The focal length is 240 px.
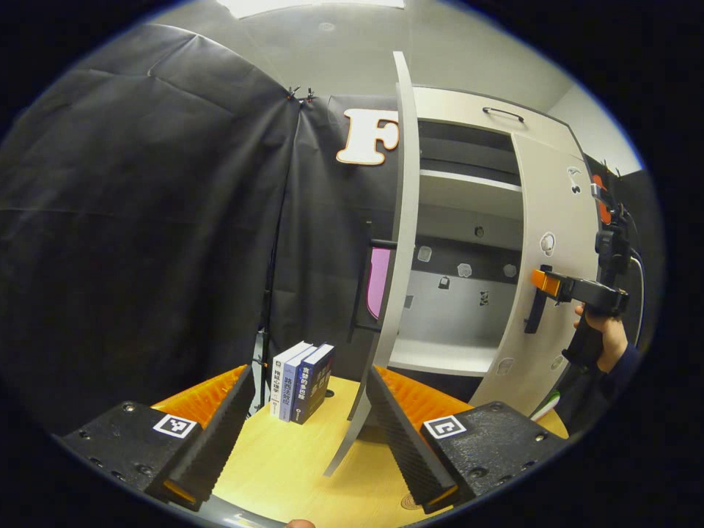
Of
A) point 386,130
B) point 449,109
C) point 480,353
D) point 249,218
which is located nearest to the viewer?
point 449,109

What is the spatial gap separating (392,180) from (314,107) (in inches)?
20.71

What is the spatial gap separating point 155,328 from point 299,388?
40.4 centimetres

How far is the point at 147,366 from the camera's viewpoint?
341mm

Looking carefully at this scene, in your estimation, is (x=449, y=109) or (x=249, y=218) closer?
(x=449, y=109)

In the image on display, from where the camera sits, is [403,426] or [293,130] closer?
[403,426]

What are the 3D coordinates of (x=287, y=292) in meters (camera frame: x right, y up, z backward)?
(-0.224, -0.115, -0.786)

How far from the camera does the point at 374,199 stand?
0.758 m

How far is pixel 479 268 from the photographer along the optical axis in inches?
25.80

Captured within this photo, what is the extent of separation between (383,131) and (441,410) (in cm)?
89.3

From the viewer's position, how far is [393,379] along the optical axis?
0.407 feet

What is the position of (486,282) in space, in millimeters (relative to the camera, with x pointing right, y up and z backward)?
(426, -63, -649)

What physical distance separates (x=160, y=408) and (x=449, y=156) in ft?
2.690

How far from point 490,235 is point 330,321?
645 millimetres

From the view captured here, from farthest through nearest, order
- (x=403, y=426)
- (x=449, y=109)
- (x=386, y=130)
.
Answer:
(x=386, y=130), (x=449, y=109), (x=403, y=426)

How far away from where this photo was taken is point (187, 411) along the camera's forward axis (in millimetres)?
65

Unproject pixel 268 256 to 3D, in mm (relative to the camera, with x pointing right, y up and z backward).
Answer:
(-261, 28, -697)

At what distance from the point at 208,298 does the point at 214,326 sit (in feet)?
0.348

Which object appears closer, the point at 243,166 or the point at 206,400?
the point at 206,400

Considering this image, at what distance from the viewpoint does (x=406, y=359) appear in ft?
1.477

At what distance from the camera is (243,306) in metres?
0.655

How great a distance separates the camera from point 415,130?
7.61 inches

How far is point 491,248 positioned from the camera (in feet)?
2.113
